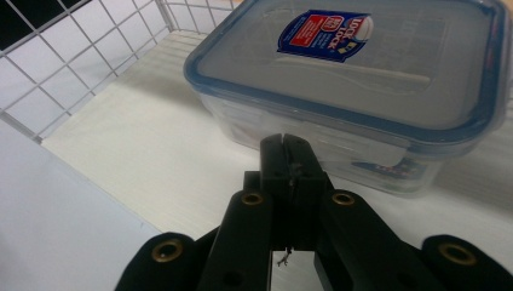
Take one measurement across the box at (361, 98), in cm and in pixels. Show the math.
Physical size ≈ 11.4 cm
Endpoints: (200, 98), (507, 98)
Size in pixels = 507 − 200 = 307 px
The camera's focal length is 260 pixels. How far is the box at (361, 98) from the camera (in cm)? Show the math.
Depth = focal length × physical size / size in pixels = 260 × 11.4 / 307 = 9.7 cm
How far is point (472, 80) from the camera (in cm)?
8.8
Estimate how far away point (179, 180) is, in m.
0.150
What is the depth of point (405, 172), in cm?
9.9
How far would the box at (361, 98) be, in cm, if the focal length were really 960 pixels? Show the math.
Depth = focal length × physical size / size in pixels = 960 × 11.4 / 307 = 35.6 cm
